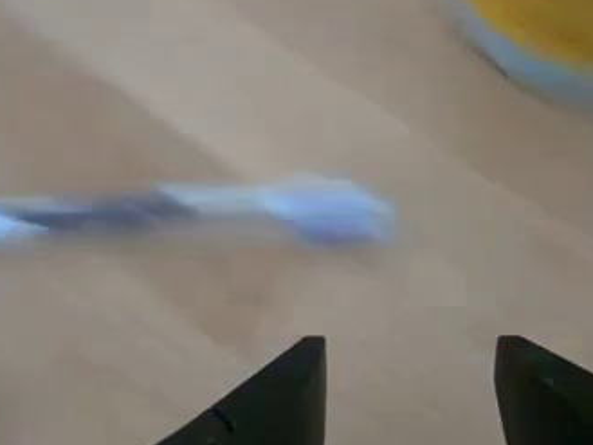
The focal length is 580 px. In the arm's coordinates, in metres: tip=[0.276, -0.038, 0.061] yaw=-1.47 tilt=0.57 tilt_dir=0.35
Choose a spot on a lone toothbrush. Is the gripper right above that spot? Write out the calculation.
Lone toothbrush: pixel (136, 215)
Where the gripper would land: (424, 362)
Offset right in the image ≈ -0.098 m
Offset up in the image ≈ 0.049 m
Image right, in the arm's axes = (cos(yaw), sin(yaw)) = (cos(-1.47), sin(-1.47)) = (0.101, -0.995)
Image up, in the arm's axes = (-sin(yaw), cos(yaw)) = (0.995, 0.101)
Move = offset right * image right + offset up * image up = -0.098 * (0.101, -0.995) + 0.049 * (0.995, 0.101) = (0.039, 0.102) m
New position = tip + move = (0.276, -0.038) + (0.039, 0.102) = (0.315, 0.064) m
Length of the move = sqrt(0.039^2 + 0.102^2) = 0.109 m
Lined up (within 0.02 m)? 0.109 >= 0.02, so no
